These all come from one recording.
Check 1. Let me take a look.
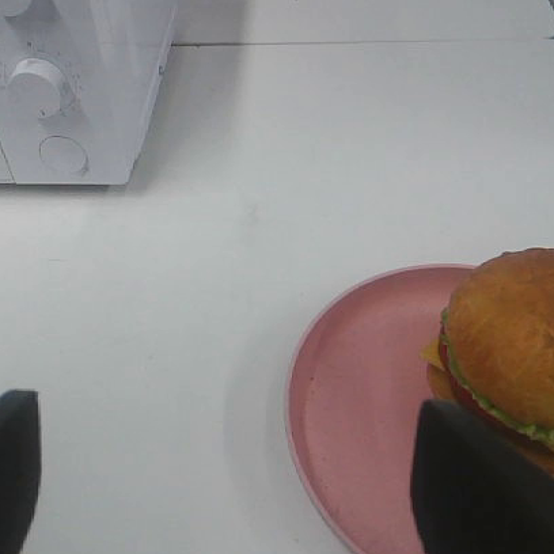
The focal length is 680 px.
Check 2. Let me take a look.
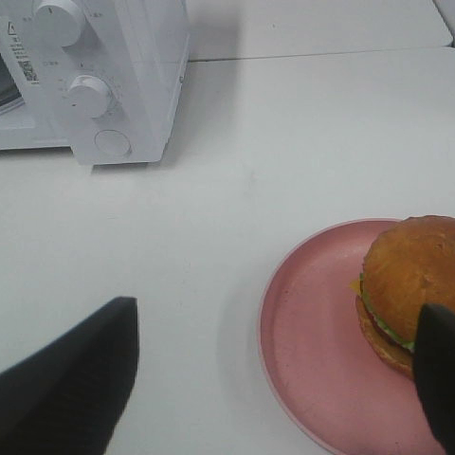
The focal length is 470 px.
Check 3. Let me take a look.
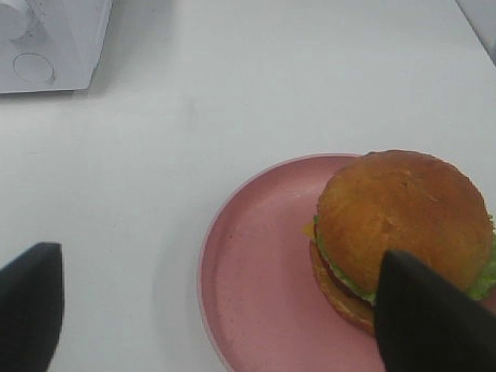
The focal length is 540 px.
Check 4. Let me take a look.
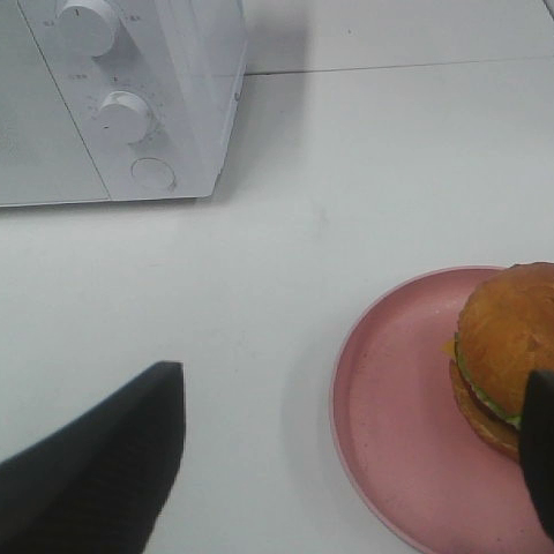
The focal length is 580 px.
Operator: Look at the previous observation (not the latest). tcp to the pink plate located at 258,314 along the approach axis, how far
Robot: 0.200 meters in the pointing direction.
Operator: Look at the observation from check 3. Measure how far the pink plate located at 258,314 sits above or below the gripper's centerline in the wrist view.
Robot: Estimate: 0.167 meters down.
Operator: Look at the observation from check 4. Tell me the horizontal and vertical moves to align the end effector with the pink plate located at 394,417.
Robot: 0.027 meters to the right and 0.160 meters down.
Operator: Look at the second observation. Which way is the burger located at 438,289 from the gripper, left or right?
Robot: Confirmed: right.
